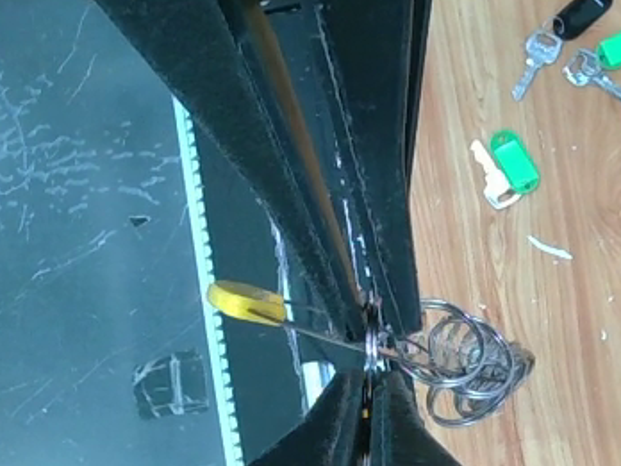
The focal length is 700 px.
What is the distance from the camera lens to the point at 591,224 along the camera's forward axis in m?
0.47

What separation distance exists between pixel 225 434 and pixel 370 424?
0.43 m

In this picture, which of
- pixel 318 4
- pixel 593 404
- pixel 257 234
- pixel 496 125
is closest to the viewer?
pixel 318 4

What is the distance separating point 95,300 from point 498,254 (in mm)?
308

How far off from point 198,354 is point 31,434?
151 millimetres

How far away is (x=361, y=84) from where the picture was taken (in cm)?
10.7

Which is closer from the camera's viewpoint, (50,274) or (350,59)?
(350,59)

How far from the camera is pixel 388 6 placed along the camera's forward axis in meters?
0.10

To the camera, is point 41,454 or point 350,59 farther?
point 41,454

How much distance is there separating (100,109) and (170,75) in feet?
1.62

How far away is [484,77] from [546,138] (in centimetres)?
6.3

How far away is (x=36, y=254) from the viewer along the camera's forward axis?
572 millimetres

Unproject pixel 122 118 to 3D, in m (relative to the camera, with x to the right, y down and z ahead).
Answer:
(-0.143, -0.087, 0.568)

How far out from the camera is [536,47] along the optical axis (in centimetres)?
49.2

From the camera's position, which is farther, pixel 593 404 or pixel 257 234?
pixel 257 234

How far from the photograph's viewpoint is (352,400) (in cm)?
12.0

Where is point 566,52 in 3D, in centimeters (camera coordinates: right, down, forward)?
(18.3, -12.9, 48.9)

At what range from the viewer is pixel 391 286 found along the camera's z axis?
0.431 feet

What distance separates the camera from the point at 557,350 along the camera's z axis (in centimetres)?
46.4

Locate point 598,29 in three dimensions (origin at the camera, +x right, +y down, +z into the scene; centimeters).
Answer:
(20.5, -14.5, 48.5)

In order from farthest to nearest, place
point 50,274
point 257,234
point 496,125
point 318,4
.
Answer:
1. point 50,274
2. point 257,234
3. point 496,125
4. point 318,4

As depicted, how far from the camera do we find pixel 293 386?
1.666 ft

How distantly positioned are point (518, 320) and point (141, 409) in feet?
0.95
